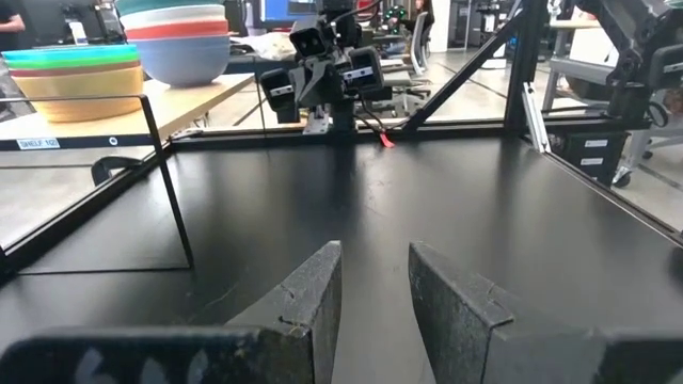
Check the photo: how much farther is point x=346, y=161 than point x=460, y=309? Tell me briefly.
Just about 55.1 cm.
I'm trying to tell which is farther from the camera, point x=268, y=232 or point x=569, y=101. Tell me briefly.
Point x=569, y=101, I'd say.
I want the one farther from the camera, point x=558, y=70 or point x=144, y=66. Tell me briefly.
Farther: point x=558, y=70
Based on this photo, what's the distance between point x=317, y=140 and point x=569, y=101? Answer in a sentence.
It comes to 320.9 cm.
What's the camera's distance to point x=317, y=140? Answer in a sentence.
Its depth is about 72.4 cm.
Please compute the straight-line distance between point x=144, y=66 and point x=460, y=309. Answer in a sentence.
I get 59.2 cm.
